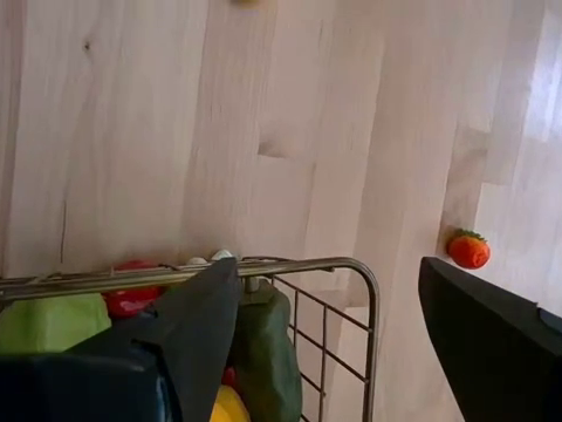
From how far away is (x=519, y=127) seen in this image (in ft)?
1.249

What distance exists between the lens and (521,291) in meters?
0.422

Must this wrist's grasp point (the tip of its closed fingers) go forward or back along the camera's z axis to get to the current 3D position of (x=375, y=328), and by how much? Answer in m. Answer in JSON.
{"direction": "forward", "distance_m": 0.074}

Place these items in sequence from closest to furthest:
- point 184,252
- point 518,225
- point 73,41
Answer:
point 73,41 < point 184,252 < point 518,225

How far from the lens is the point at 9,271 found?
0.734 feet

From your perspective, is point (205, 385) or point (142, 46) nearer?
point (205, 385)

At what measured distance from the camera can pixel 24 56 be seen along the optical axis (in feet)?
0.695

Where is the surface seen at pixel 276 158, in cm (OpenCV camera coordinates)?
(-0.3, -3.8, 27.9)

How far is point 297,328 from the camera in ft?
1.010

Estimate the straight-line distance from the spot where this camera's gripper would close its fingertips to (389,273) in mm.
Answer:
247

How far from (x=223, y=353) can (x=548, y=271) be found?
485 millimetres

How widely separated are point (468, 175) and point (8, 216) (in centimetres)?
36.7

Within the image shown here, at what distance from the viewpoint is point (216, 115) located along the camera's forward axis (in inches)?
10.14

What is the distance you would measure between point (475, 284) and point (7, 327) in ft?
0.623

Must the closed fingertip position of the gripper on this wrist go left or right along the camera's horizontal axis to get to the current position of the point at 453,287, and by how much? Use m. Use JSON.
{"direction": "right", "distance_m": 0.026}

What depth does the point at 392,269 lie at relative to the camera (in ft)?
1.114

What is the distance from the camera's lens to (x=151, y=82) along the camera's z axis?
23.9 centimetres

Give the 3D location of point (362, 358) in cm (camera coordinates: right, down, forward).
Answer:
(7.4, 13.2, 33.9)

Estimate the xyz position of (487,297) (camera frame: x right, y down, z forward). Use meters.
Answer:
(0.043, 0.018, 0.078)

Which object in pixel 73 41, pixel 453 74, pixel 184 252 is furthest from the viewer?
pixel 453 74

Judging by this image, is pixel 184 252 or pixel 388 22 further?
pixel 388 22

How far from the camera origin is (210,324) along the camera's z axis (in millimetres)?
79

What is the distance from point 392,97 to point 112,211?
0.758 feet

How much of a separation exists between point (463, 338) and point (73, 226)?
22.4 cm

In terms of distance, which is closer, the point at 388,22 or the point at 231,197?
the point at 231,197

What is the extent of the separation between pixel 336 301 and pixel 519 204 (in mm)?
240

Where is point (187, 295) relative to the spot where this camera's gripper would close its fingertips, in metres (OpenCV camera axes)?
(-0.034, -0.001, -0.030)
